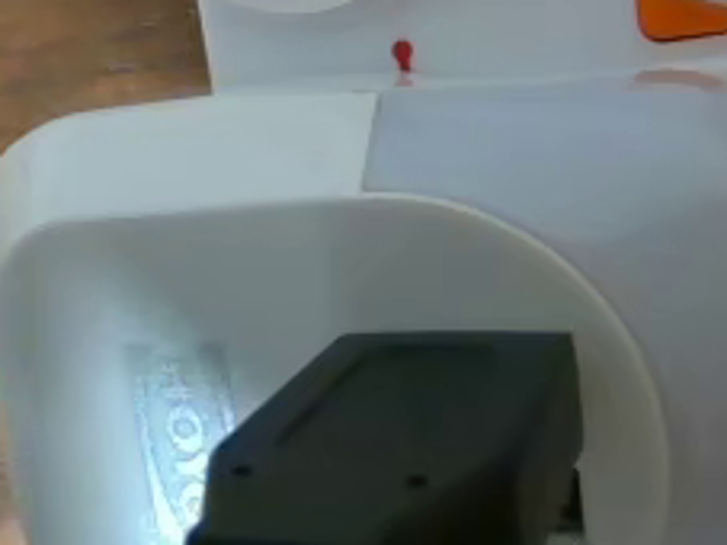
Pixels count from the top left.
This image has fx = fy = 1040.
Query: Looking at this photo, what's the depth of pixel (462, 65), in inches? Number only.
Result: 3.9
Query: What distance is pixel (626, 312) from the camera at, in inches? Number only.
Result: 2.7
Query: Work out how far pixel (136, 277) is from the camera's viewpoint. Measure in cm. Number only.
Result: 7.7
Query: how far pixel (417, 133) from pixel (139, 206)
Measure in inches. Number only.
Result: 0.8
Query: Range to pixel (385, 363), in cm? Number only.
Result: 6.5
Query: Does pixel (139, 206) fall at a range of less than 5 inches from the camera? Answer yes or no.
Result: yes
